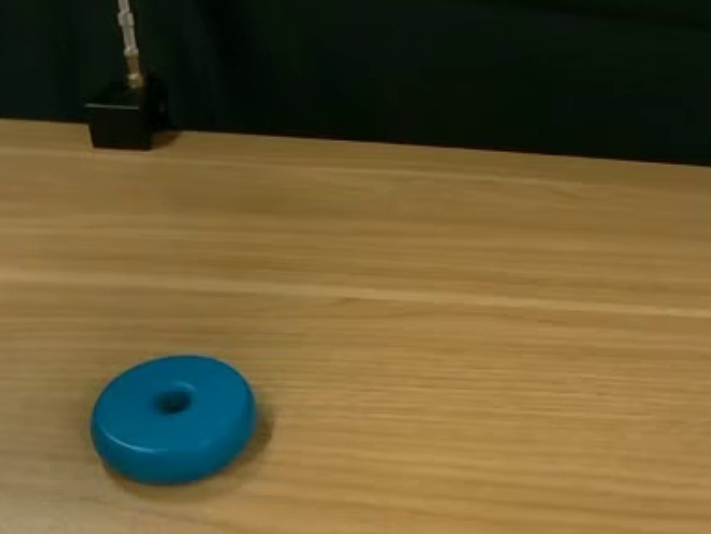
1. Not the pixel distance, the real one: how far is point <497, 37> from point <394, 342>?
399 millimeters.
2. Would you say point <525, 490> lies more than 200 millimeters from where the camera is?
Yes.
3. Depth to point <497, 37>, please.
670 millimeters.
4. How do point <394, 342> and point <244, 422> compare, which is closer to the camera?
Point <244, 422>.
